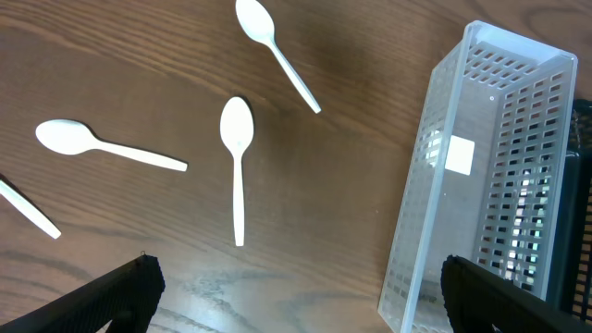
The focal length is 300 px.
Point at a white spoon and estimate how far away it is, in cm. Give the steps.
Position in the image: (237, 129)
Endpoints: (237, 97), (237, 245)
Apparent span = 245 − 97 = 148 px
Physical span ≈ 17.1 cm
Distance = focal length × physical span / apparent span = 300 × 17.1 / 148 = 34.7 cm
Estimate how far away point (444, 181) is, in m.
0.38
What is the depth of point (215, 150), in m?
0.35
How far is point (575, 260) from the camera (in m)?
0.36
